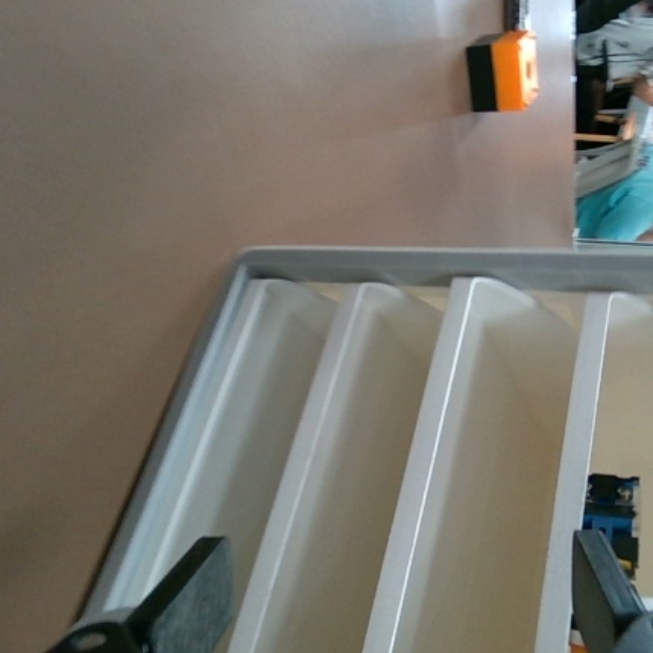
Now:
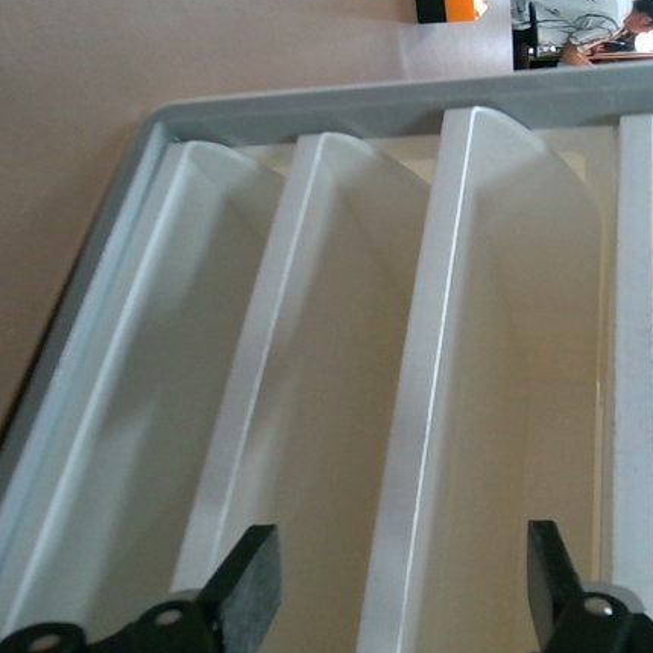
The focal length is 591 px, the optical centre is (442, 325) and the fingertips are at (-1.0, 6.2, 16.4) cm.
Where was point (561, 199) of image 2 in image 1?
[550, 338]
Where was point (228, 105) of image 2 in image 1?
[295, 253]
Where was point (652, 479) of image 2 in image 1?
[568, 595]
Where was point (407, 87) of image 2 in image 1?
[428, 254]
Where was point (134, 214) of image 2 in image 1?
[222, 338]
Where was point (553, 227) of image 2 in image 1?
[546, 355]
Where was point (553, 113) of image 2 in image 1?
[537, 282]
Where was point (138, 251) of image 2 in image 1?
[224, 367]
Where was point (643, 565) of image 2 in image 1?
out of view
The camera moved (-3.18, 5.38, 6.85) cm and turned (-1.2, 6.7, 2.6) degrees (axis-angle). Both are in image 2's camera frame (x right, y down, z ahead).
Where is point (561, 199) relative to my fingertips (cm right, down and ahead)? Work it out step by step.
Match in image 1: (550, 338)
Lens distortion: small
With the camera's turn undone = (550, 338) rotated by (1.2, -6.7, -2.6) degrees = (480, 322)
Shift in y = 322 − 199 = 123 px
Pixels from centre = 322 − 325 = -3 px
Depth = (focal length × move down − pixels from centre × move ahead) ÷ shift = (591 × 5.38 − (-3) × 6.85) ÷ 123 = (3179.58 − (-20.55)) ÷ 123 = 3200.13 ÷ 123 = 26.0 cm
Right of the camera = (x − centre x) × depth ÷ focal length = (561 − 442) × 26.0 ÷ 591 = 5.2 cm
Down from the camera = (y − centre y) × depth ÷ focal length = (199 − 325) × 26.0 ÷ 591 = -5.5 cm
Offset = (right, down, depth) − fingertips = (5.2, -5.5, 26.0) − (-1.0, 6.2, 16.4) = (6.2, -11.7, 9.6) cm
Between the fingers? no
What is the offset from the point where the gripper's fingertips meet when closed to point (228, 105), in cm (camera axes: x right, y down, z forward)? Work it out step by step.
Match in image 1: (295, 253)
Lens distortion: small
With the camera's turn undone = (295, 253) rotated by (1.2, -6.7, -2.6) degrees = (215, 246)
Shift in y = 246 − 105 = 141 px
Pixels from centre = 246 − 325 = -79 px
Depth = (focal length × move down − pixels from centre × move ahead) ÷ shift = (591 × 5.38 − (-79) × 6.85) ÷ 141 = (3179.58 − (-541.15)) ÷ 141 = 3720.73 ÷ 141 = 26.4 cm
Right of the camera = (x − centre x) × depth ÷ focal length = (228 − 442) × 26.4 ÷ 591 = -9.6 cm
Down from the camera = (y − centre y) × depth ÷ focal length = (105 − 325) × 26.4 ÷ 591 = -9.8 cm
Offset = (right, down, depth) − fingertips = (-9.6, -9.8, 26.4) − (-1.0, 6.2, 16.4) = (-8.6, -16.0, 10.0) cm
Between the fingers? no
